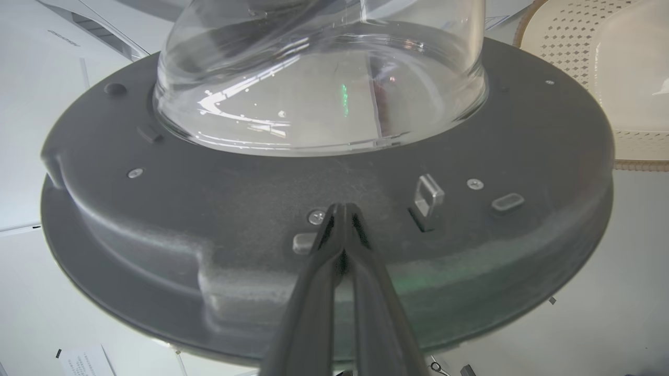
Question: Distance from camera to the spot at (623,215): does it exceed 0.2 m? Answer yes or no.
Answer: Yes.

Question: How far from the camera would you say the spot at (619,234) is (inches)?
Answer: 15.9 in.

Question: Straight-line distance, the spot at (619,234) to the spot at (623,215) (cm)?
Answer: 3.3 cm.

